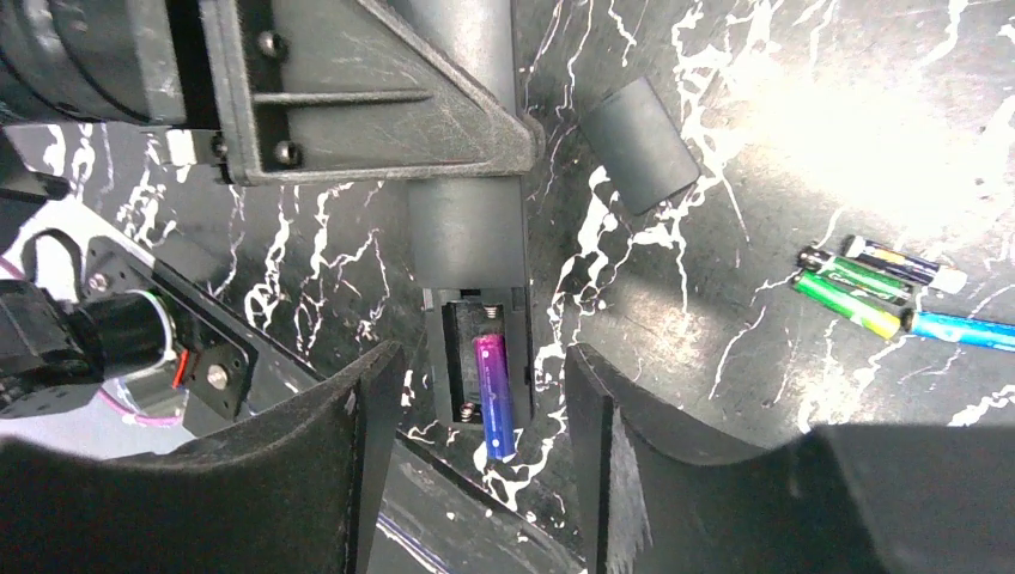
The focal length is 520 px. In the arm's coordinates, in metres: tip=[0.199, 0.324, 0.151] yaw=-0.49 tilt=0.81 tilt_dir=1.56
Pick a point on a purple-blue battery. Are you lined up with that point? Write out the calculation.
Purple-blue battery: pixel (491, 355)
Spot straight below the gripper: (523, 329)
Gap right in the image ≈ -0.009 m
Gap up in the image ≈ -0.009 m
Image right, in the arm's axes = (cos(yaw), sin(yaw)) = (cos(-0.49), sin(-0.49)) = (0.882, -0.471)
Image up, in the arm's axes = (-sin(yaw), cos(yaw)) = (0.471, 0.882)
Move = gap right × image right + gap up × image up = -0.009 × (0.882, -0.471) + (-0.009) × (0.471, 0.882) = (-0.012, -0.004) m
Goal = tip + move = (0.199, 0.324) + (-0.012, -0.004) = (0.187, 0.320) m
Length of the move = √((-0.012)² + (-0.004)²) = 0.013 m
Lined up (within 0.02 m)? 0.013 < 0.02, so yes
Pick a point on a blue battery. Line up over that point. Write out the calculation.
Blue battery: pixel (956, 329)
Spot straight below the gripper: (523, 329)
Gap right in the image ≈ 0.147 m
Gap up in the image ≈ -0.009 m
Image right, in the arm's axes = (cos(yaw), sin(yaw)) = (cos(-0.49), sin(-0.49)) = (0.882, -0.471)
Image up, in the arm's axes = (-sin(yaw), cos(yaw)) = (0.471, 0.882)
Move = gap right × image right + gap up × image up = 0.147 × (0.882, -0.471) + (-0.009) × (0.471, 0.882) = (0.125, -0.077) m
Goal = tip + move = (0.199, 0.324) + (0.125, -0.077) = (0.324, 0.247) m
Length of the move = √(0.125² + (-0.077)²) = 0.147 m
Lined up to begin with (within 0.02 m)? 0.147 ≥ 0.02, so no
